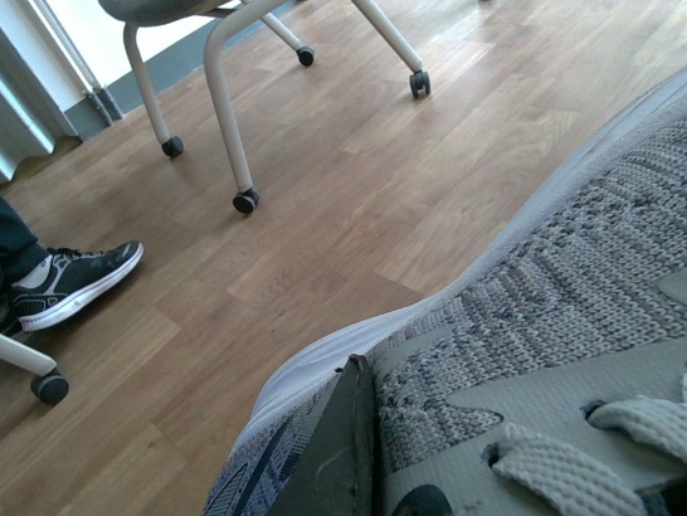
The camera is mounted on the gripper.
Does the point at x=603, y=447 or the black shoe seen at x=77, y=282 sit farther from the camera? That's the black shoe seen at x=77, y=282.
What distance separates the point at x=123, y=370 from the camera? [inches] Around 33.3 inches.
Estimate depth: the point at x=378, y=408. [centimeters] Around 8.4 centimeters.
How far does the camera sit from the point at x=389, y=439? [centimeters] I'd estimate 7.5 centimeters.
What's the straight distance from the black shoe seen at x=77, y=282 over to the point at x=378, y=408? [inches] Somewhere around 38.9 inches.
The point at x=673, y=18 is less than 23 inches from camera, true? No
